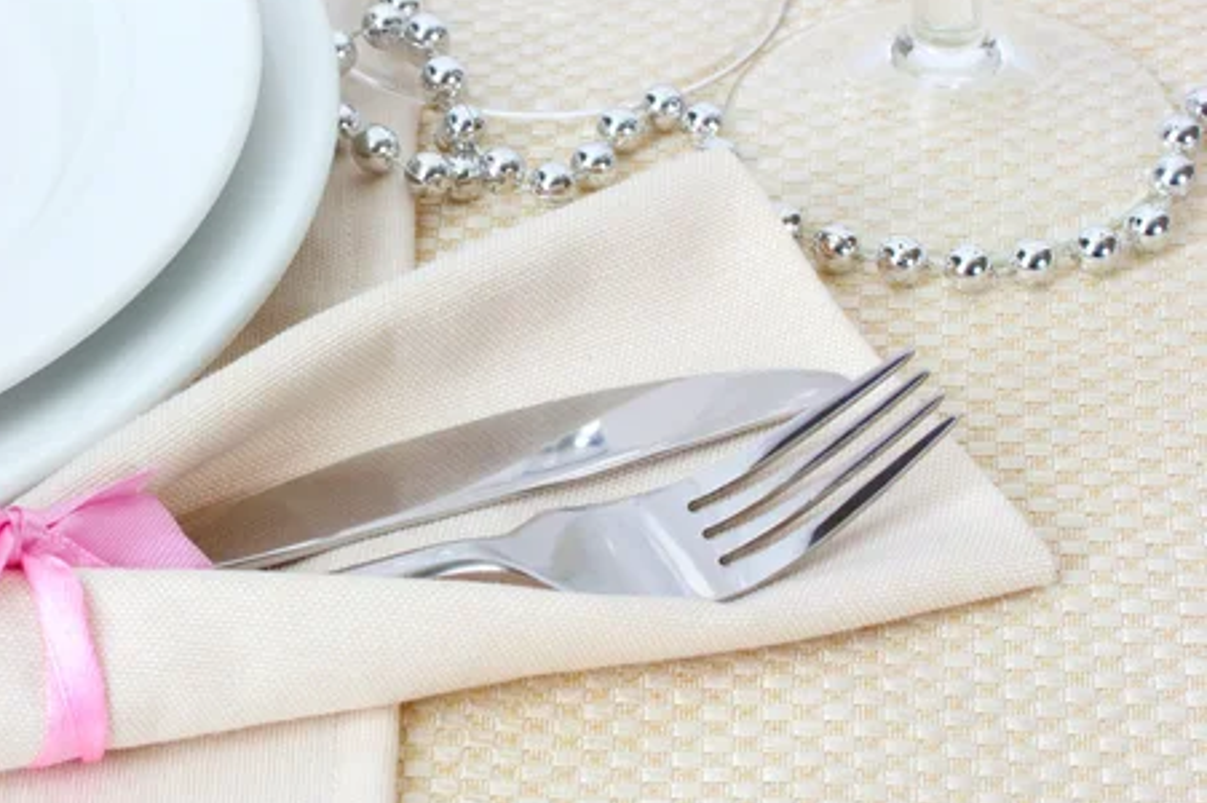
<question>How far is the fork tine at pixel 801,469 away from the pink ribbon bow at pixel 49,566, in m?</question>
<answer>0.110</answer>
